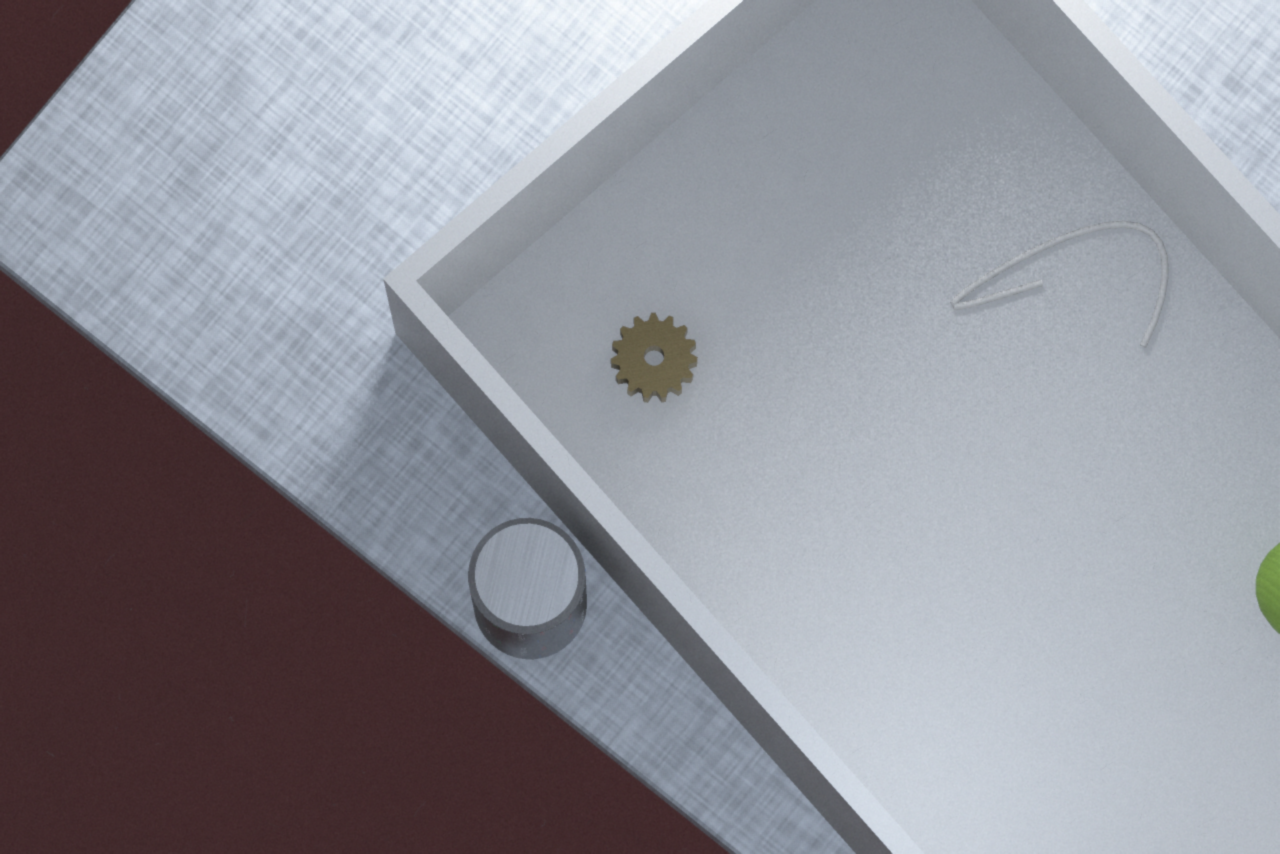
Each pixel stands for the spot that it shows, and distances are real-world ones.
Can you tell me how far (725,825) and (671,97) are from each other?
42.2cm

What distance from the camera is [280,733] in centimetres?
426.7

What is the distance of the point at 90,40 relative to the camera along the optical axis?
435.4 cm

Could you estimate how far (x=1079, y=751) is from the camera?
3340mm

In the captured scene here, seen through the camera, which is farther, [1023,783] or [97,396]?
[97,396]

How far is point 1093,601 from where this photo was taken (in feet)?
11.004

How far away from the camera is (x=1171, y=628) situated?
335.2 cm

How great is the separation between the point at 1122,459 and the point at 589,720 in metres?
0.346

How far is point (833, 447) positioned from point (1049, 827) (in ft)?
0.834

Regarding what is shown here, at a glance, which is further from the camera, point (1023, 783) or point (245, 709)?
point (245, 709)

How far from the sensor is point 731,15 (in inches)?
128.10

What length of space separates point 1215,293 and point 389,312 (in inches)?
19.08

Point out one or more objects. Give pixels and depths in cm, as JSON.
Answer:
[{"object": "can", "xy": [528, 588], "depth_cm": 323.5}]

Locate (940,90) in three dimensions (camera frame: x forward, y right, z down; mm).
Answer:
(3404, 177, -199)

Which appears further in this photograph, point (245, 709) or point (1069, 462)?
point (245, 709)

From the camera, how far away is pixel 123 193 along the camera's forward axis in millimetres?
3396

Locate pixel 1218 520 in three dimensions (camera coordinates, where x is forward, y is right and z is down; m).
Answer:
(3.362, 0.337, 0.054)

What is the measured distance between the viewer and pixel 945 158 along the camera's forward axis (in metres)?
3.397
